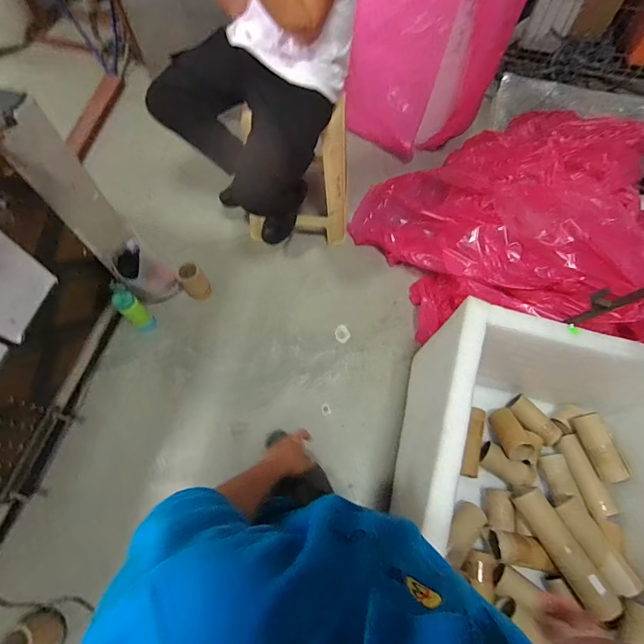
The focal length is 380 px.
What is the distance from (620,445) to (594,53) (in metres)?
2.061

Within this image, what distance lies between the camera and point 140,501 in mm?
1272

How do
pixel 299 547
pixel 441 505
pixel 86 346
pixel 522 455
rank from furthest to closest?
pixel 86 346
pixel 522 455
pixel 441 505
pixel 299 547

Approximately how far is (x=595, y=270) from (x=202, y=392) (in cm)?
141.9

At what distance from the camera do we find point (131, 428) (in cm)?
136.2

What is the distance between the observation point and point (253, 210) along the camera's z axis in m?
1.219

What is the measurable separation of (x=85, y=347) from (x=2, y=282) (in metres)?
0.415

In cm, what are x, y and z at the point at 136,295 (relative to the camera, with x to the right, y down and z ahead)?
(-69.1, -9.8, 140.1)

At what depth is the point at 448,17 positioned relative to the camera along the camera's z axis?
1.389 metres

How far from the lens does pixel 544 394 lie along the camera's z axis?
123.0cm

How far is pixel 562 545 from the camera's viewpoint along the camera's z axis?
1.001 m

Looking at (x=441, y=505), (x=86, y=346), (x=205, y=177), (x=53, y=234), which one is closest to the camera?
(x=441, y=505)

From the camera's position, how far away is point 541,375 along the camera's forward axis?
3.801ft

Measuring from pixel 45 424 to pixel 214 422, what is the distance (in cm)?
52.2

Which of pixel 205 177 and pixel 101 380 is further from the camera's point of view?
pixel 205 177

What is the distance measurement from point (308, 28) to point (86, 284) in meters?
0.987

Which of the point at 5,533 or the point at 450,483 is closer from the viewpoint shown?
the point at 450,483

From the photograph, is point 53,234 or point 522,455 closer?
point 53,234

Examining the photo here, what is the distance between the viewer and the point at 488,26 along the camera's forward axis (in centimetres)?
145.5

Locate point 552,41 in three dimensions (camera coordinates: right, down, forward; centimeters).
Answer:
(121.8, -147.7, 197.8)

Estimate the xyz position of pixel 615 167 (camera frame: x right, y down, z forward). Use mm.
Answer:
(1094, -576, 1400)

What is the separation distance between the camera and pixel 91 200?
3.886 ft

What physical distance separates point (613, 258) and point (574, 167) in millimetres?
531
